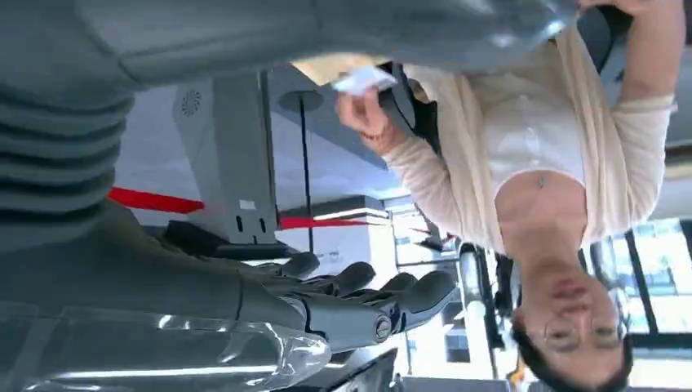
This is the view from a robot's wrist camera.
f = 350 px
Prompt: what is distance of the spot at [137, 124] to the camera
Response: 229.3 centimetres

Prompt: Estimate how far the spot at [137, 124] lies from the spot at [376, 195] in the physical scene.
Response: 395.0 centimetres

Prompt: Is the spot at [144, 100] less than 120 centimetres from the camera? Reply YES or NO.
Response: NO

